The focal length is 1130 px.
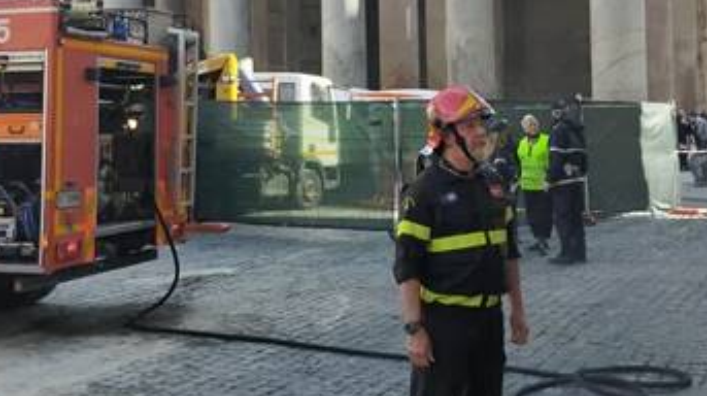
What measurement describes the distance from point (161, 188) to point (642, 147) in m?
10.2

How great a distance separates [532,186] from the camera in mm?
13068

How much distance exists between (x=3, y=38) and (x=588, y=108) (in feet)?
35.3

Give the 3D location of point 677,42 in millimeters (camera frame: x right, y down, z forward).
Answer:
(8247, -3973, 28881)

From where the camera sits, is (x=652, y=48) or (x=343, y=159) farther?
(x=652, y=48)

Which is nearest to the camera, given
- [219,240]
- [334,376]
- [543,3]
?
[334,376]

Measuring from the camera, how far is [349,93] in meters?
21.4

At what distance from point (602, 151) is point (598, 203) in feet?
2.62

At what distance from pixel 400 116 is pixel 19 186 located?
780 cm

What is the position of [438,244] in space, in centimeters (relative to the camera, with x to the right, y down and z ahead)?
(33, 18, 440)

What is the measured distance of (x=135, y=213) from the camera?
386 inches

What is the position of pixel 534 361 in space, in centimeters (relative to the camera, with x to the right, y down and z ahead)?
(122, 110, 762)

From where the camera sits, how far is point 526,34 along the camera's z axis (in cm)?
3491

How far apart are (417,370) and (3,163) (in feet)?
16.4

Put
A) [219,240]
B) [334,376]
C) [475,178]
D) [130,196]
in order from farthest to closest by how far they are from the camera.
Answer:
[219,240] > [130,196] > [334,376] > [475,178]

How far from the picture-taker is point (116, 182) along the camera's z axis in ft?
31.6

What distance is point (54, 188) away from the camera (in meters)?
8.22

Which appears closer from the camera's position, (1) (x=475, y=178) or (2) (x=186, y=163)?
(1) (x=475, y=178)

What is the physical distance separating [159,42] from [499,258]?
6285mm

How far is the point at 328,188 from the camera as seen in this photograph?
621 inches

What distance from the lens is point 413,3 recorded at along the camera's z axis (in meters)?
25.8

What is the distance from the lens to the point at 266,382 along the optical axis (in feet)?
23.6

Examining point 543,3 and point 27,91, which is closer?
point 27,91
